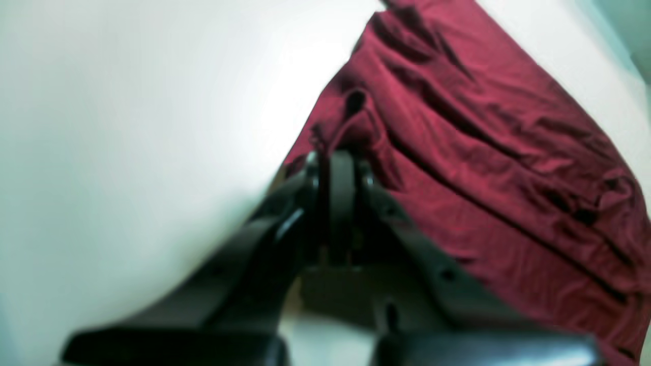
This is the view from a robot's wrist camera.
1. Estimate how far from the lens the t-shirt seen at column 483, row 153 is. Use millimeters.
Around 294 millimetres
2. how far away is pixel column 469, row 27 from the camera in this shot
Use millimeters.
Around 325 millimetres
3. Between pixel column 320, row 91 and pixel column 45, row 323, which is at greater depth?
Pixel column 320, row 91
4. distance the t-shirt seen at column 483, row 153 and pixel column 377, row 13
Use millimeters.
Around 181 millimetres
5. Checking: how far is pixel column 80, row 125 from my camera right now? Use millimeters.
Around 168 millimetres
6. I'm trying to tell which is farther from the camera, pixel column 377, row 13 or pixel column 315, row 90.
Pixel column 377, row 13
